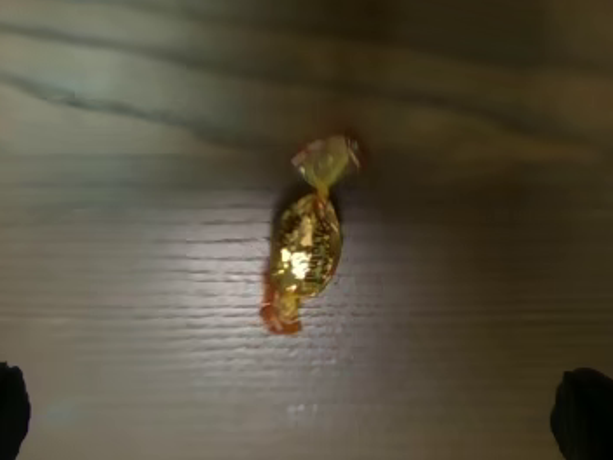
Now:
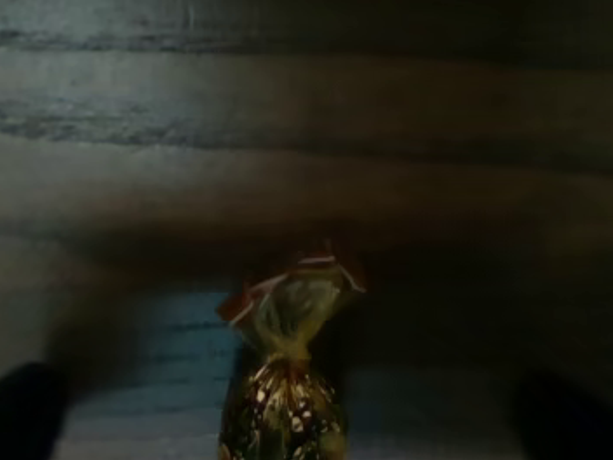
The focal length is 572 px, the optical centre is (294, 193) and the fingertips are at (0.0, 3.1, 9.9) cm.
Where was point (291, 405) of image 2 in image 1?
[316, 217]
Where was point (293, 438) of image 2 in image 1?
[316, 235]
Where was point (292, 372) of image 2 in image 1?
[318, 201]
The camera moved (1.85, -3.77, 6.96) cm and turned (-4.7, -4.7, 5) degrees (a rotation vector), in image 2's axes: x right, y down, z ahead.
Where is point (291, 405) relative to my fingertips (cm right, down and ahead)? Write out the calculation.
Match in image 1: (316, 217)
Lens distortion: small
With the camera's turn undone = (316, 217) rotated by (4.7, 4.7, -5) degrees = (363, 166)
Disparity in y = 166 - 405 = -239 px
Pixels from centre = 166 - 193 = -27 px
Depth = (focal length * move down - pixels from centre * move ahead) / disparity = (572 * (-3.77) - (-27) * 6.96) / (-239) = (-2156.44 - (-187.92)) / (-239) = -1968.52 / (-239) = 8.2 cm
Right of the camera = (x - centre x) * depth / focal length = (291 - 294) * 8.2 / 572 = 0.0 cm
Down from the camera = (y - centre y) * depth / focal length = (405 - 193) * 8.2 / 572 = 3.0 cm
From the fingertips = (right, down, depth) - fingertips = (0.0, 3.0, 8.2) - (0.0, 3.1, 9.9) = (0.0, -0.1, -1.7) cm
Between the fingers? yes
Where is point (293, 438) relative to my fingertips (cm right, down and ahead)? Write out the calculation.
Match in image 1: (316, 235)
Lens distortion: small
With the camera's turn undone = (316, 235) rotated by (4.7, 4.7, -5) degrees = (365, 184)
Disparity in y = 184 - 438 = -254 px
Pixels from centre = 184 - 193 = -9 px
Depth = (focal length * move down - pixels from centre * move ahead) / disparity = (572 * (-3.77) - (-9) * 6.96) / (-254) = (-2156.44 - (-62.64)) / (-254) = -2093.8 / (-254) = 8.2 cm
Right of the camera = (x - centre x) * depth / focal length = (293 - 294) * 8.2 / 572 = 0.0 cm
Down from the camera = (y - centre y) * depth / focal length = (438 - 193) * 8.2 / 572 = 3.5 cm
From the fingertips = (right, down, depth) - fingertips = (0.0, 3.5, 8.2) - (0.0, 3.1, 9.9) = (0.0, 0.4, -1.7) cm
Between the fingers? yes
